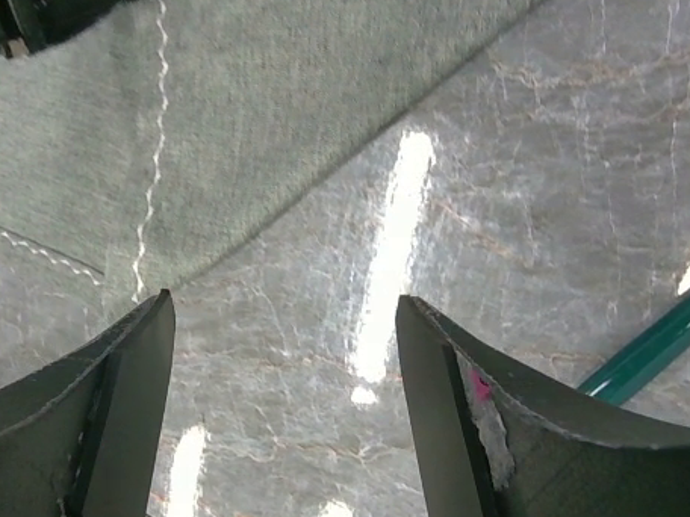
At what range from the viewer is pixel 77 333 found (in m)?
0.40

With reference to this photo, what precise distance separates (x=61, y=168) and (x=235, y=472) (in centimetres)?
23.0

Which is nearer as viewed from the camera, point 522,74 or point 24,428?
point 24,428

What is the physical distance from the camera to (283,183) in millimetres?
310

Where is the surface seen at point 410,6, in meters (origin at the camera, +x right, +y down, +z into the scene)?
(0.030, -0.115, 0.266)

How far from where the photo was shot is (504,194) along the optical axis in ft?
0.86

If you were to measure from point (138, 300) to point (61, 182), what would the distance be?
10.1cm

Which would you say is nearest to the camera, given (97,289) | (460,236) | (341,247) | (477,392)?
(477,392)

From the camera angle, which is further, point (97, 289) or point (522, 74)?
point (97, 289)

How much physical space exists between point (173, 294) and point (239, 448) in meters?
0.10

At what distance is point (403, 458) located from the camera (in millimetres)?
305

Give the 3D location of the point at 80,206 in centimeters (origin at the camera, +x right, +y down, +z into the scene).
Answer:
(-17.7, -3.5, 38.2)

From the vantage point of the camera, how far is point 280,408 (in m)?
0.33

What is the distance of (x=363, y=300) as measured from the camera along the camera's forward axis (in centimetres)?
30.1

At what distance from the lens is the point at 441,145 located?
27.1 cm

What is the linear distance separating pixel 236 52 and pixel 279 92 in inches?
1.40

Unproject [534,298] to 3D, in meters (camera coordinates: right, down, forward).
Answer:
(0.081, 0.017, 0.265)

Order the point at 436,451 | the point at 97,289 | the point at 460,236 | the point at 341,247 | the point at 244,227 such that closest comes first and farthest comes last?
1. the point at 436,451
2. the point at 460,236
3. the point at 341,247
4. the point at 244,227
5. the point at 97,289

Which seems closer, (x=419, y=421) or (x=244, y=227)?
(x=419, y=421)

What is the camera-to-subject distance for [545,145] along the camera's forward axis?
25.2 cm

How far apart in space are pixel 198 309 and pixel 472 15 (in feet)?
0.71

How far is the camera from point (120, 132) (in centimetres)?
35.5

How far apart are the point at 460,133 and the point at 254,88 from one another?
0.11m
